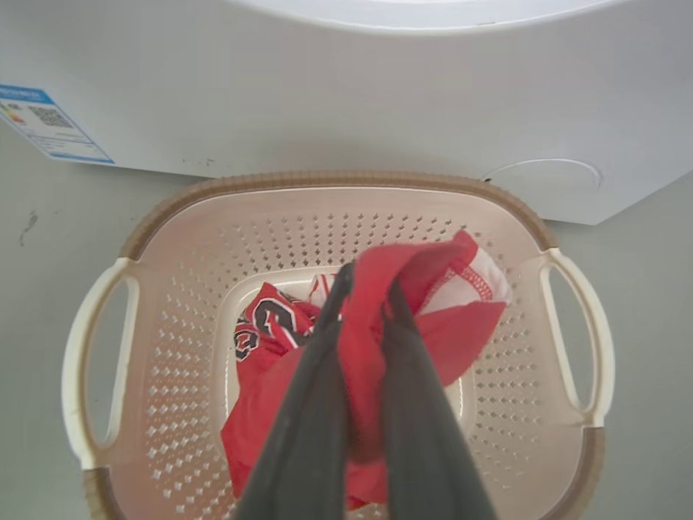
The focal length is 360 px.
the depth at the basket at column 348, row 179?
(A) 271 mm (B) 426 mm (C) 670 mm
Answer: (A)
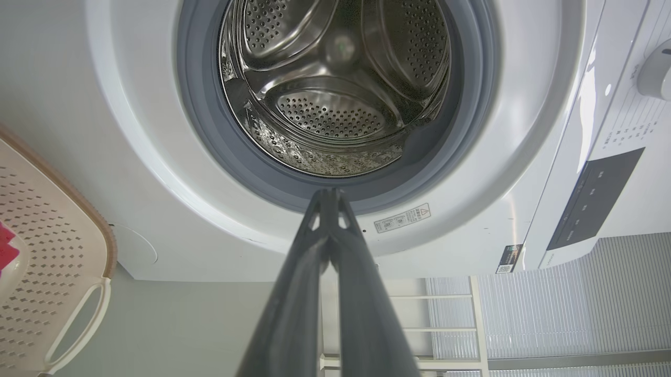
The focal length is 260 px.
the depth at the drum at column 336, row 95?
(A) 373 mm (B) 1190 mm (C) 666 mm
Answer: (C)
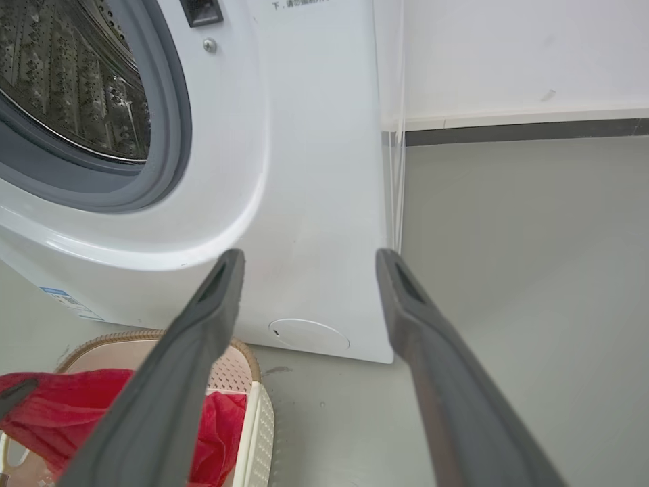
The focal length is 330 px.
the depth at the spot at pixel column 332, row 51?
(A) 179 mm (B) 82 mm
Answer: (A)
